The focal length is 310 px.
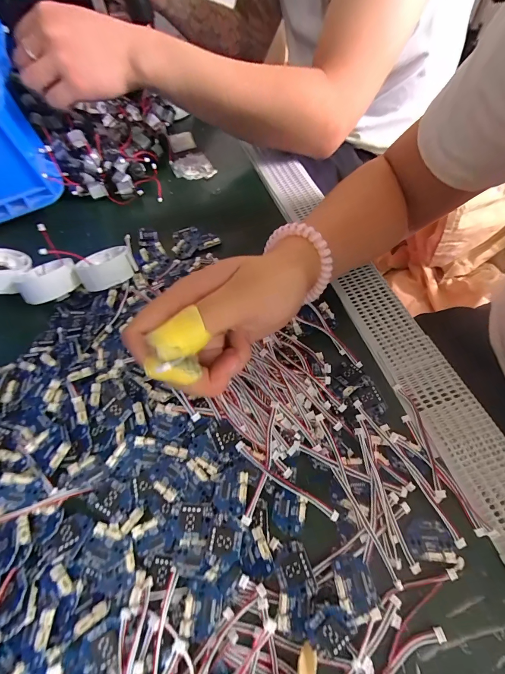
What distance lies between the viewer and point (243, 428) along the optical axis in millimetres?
231

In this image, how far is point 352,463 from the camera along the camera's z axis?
0.713 feet

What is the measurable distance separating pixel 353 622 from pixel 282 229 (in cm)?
24.3

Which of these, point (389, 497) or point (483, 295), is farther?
point (483, 295)

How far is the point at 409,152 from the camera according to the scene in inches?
11.31

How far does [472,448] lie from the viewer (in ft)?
0.729

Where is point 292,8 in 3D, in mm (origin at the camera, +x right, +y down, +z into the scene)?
(71, -575, 546)

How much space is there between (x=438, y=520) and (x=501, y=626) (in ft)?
0.187

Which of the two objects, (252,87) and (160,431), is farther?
(252,87)

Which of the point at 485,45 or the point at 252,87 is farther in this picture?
the point at 252,87

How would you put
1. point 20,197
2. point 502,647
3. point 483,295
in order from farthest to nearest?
1. point 483,295
2. point 20,197
3. point 502,647

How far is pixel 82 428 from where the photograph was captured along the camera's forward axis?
0.242 m

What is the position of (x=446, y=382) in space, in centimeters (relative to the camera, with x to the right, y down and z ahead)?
(15.8, 3.7, 24.8)

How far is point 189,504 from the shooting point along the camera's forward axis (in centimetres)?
21.0

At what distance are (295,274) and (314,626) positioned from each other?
0.656 ft

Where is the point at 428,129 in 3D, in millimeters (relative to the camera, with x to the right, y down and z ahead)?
(134, -158, 236)

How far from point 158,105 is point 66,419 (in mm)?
444

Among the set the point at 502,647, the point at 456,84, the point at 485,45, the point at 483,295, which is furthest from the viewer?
the point at 483,295

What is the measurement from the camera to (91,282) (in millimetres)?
290

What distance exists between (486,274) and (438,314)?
67.9 centimetres

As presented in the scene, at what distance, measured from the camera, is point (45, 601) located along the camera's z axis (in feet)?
0.621

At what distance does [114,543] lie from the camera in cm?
20.2

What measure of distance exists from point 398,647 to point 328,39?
526 millimetres
